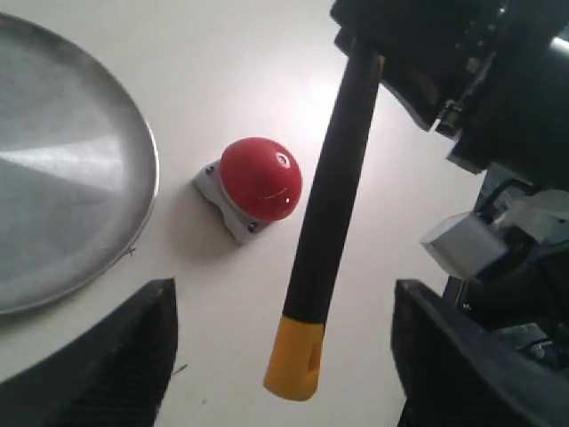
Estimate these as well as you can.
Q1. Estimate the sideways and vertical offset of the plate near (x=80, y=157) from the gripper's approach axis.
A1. left 17.6 cm and down 3.2 cm

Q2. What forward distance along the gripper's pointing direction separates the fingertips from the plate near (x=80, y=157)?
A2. 26.5 cm

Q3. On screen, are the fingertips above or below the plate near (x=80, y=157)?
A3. below

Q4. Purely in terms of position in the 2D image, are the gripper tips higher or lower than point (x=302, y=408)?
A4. higher

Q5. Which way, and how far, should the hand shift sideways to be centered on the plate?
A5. left 17.6 cm

